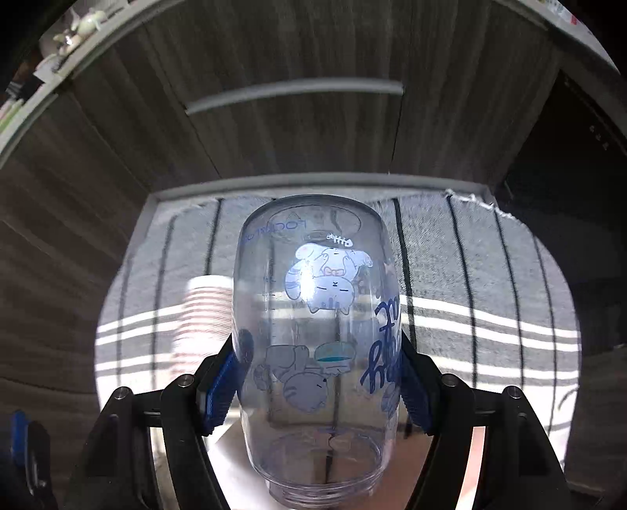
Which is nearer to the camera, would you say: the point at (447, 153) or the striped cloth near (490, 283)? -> striped cloth near (490, 283)
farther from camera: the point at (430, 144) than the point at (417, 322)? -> yes
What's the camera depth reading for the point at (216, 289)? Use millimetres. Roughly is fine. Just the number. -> 156
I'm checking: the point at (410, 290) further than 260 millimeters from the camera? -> no
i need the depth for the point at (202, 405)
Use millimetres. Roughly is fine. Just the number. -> 64
